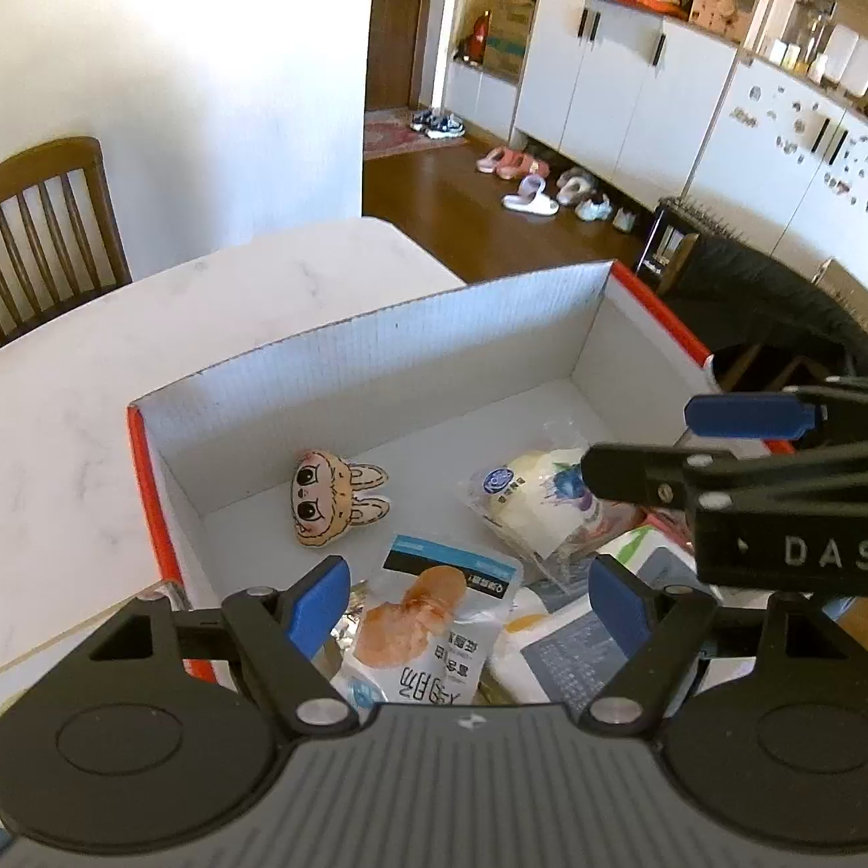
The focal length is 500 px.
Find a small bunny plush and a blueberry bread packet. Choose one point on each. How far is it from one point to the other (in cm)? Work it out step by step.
Small bunny plush: pixel (332, 497), depth ≈ 25.4 cm
Blueberry bread packet: pixel (536, 501), depth ≈ 25.3 cm
Gap across the image ≈ 10.6 cm
Depth gap = 25.4 - 25.3 = 0.1 cm
Straight-line distance = √(gap across the image² + depth gap²) = √(10.6² + 0.1²) = 10.6 cm
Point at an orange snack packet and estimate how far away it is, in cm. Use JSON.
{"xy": [422, 621], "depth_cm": 20.3}
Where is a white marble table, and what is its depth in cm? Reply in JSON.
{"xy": [75, 400], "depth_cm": 29.5}
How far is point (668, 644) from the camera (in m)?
0.075
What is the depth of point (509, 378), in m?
0.328
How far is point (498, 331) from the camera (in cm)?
28.3
